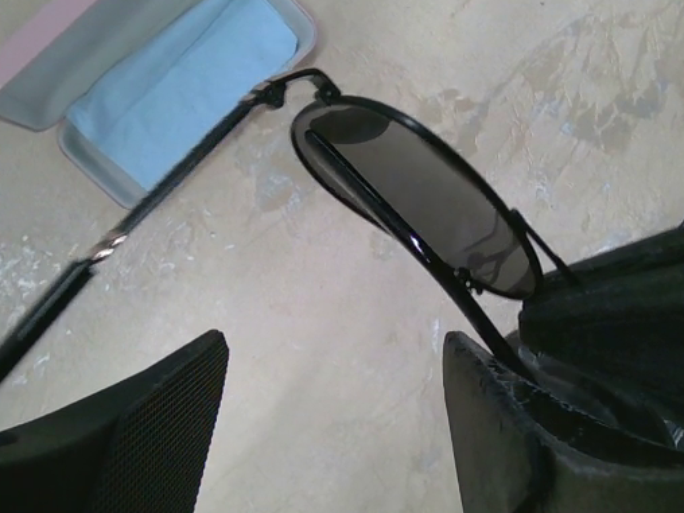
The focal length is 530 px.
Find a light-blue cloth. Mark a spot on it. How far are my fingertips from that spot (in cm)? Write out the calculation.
Where the fingertips would meet: at (334, 344), depth ≈ 14.8 cm
Light-blue cloth: at (155, 104), depth ≈ 31.8 cm
Ahead = object depth − fingertip depth = 31.8 − 14.8 = 17.0 cm
Right of the fingertips ≈ -11.9 cm
Down from the fingertips ≈ -11.8 cm
Total distance = √(ahead² + right² + down²) = √(17.0² + (-11.9)² + (-11.8)²) = 23.9 cm
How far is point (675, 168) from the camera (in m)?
0.40
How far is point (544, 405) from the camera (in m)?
0.09
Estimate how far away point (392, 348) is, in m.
0.36
